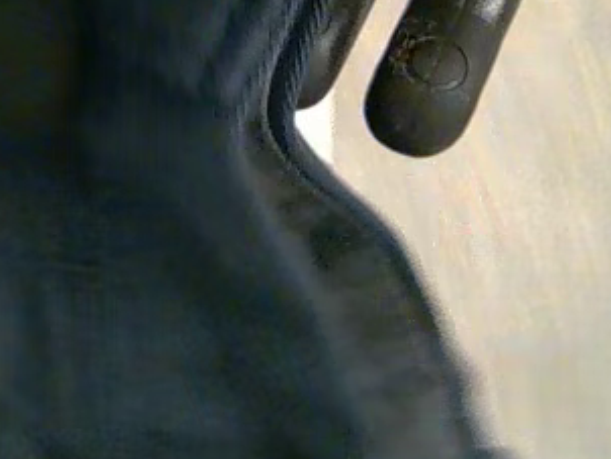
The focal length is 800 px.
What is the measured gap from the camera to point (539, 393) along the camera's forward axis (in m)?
0.678

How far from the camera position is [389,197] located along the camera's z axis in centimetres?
77.7

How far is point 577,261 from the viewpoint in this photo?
701 millimetres

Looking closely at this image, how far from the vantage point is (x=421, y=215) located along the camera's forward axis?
0.761 meters

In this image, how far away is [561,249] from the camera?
0.708m

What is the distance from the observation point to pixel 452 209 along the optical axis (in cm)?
75.2

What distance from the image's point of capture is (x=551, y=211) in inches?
28.38

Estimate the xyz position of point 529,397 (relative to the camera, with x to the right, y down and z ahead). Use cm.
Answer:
(17.1, 12.9, 68.1)

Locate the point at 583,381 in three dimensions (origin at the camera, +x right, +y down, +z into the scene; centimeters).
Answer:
(20.9, 11.3, 67.0)

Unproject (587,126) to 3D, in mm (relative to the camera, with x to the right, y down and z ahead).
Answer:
(242, -92, 734)

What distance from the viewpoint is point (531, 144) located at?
0.746m

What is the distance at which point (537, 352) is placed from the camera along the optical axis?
0.689 m
